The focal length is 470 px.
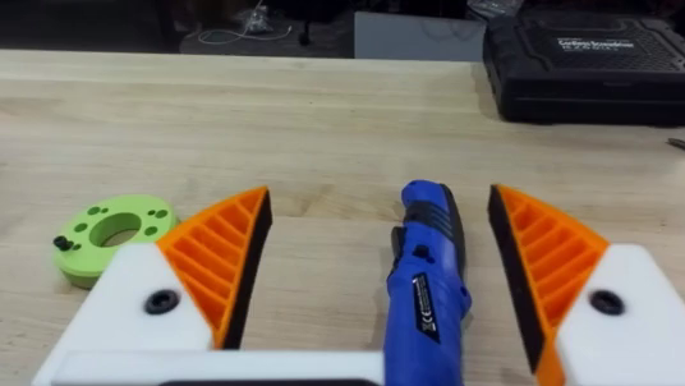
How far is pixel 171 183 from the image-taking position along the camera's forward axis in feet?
1.492

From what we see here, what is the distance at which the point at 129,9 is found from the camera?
3.817 ft

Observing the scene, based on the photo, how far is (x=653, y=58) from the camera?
0.481 metres

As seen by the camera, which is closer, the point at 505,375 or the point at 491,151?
the point at 505,375

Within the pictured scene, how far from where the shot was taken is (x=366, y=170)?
1.496 ft

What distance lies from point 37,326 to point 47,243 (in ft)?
0.278

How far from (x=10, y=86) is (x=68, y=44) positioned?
1.900 feet

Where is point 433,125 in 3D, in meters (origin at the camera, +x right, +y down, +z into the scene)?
(0.101, -0.074, 0.508)

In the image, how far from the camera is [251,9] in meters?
3.203

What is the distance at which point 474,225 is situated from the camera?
392 millimetres

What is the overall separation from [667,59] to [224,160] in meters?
0.483

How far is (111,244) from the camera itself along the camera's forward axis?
1.298ft

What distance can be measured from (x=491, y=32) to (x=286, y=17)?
2.735 meters

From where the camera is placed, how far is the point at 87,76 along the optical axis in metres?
0.633

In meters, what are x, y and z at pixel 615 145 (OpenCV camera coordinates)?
(0.283, -0.050, 0.466)

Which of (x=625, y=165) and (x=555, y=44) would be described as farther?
(x=555, y=44)

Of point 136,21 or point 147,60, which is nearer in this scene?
point 147,60
